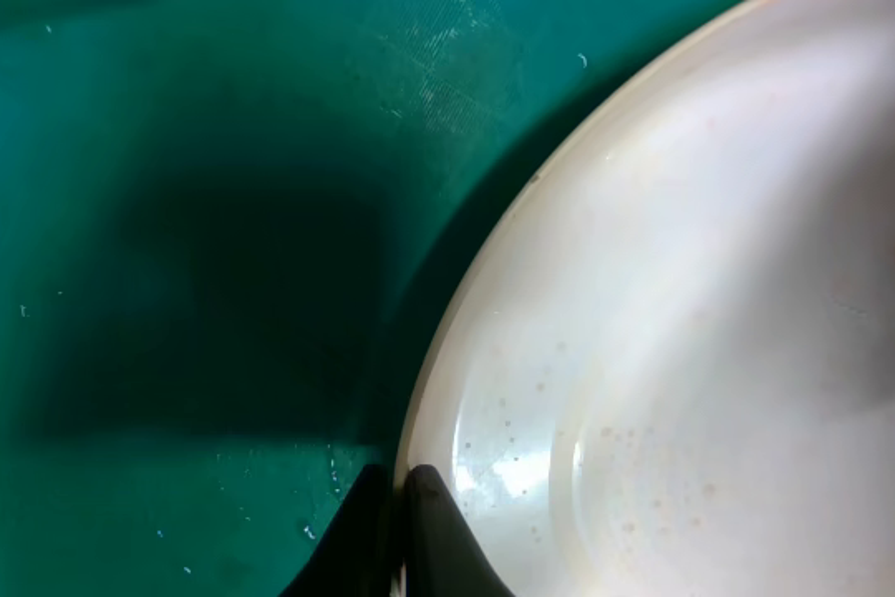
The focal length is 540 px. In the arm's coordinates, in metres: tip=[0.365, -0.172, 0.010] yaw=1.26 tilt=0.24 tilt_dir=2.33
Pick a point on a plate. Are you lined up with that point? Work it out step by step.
Plate: at (695, 334)
Where the gripper would land: (386, 449)
Gap right in the image ~ 0.063 m
Gap up in the image ~ 0.023 m
Image right, in the arm's axes = (cos(yaw), sin(yaw)) = (cos(1.26), sin(1.26)) = (0.306, 0.952)
Image up, in the arm's axes = (-sin(yaw), cos(yaw)) = (-0.952, 0.306)
Move = gap right * image right + gap up * image up = 0.063 * (0.306, 0.952) + 0.023 * (-0.952, 0.306) = (-0.003, 0.067) m
New position = tip + move = (0.365, -0.172) + (-0.003, 0.067) = (0.362, -0.105) m
Distance to move = sqrt((-0.003)**2 + 0.067**2) = 0.067 m
Lined up (within 0.02 m)? 0.067 >= 0.02, so no
